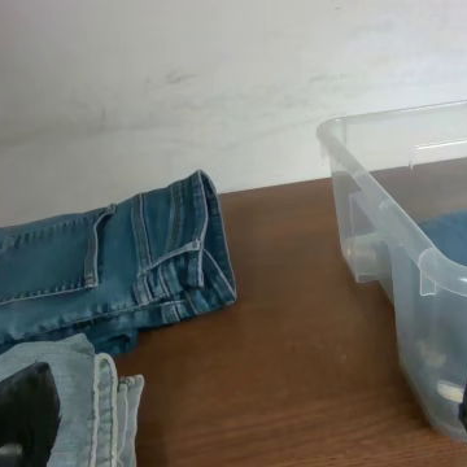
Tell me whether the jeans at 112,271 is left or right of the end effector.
left
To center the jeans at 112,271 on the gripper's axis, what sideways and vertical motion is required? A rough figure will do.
15 cm to the left / 14 cm down
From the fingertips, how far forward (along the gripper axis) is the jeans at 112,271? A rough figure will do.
28 cm
